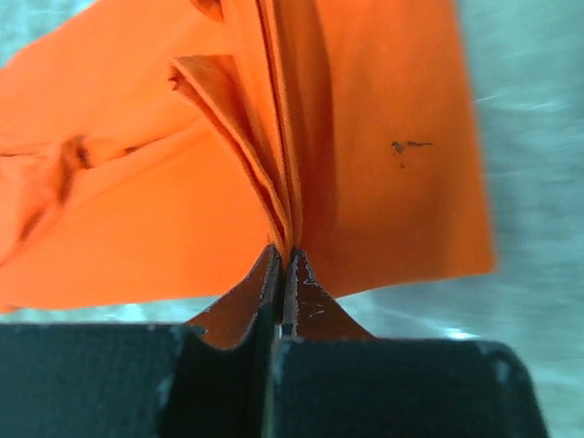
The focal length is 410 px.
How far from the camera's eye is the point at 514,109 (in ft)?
0.550

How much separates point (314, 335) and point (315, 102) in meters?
0.137

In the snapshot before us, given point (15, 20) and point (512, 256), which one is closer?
point (512, 256)

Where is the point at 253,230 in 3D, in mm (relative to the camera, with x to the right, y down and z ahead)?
(-21, 6, 230)

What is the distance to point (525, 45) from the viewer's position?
0.163 meters

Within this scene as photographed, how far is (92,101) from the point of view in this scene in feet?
0.952

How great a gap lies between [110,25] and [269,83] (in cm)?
17.9

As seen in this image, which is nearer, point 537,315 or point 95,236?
point 537,315

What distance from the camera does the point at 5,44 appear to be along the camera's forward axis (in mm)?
351

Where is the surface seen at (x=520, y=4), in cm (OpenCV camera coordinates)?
(9.4, -8.9, 16.3)

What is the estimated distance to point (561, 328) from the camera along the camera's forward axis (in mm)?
166

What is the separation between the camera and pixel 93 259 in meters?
0.297

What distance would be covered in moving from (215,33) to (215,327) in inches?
7.77

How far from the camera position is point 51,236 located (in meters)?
0.315

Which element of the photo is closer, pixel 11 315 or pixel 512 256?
pixel 512 256

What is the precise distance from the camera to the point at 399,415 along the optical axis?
30 millimetres

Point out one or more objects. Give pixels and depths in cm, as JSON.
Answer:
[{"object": "cloth", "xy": [369, 145], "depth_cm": 19.1}]

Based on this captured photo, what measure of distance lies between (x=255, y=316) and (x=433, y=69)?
144 millimetres
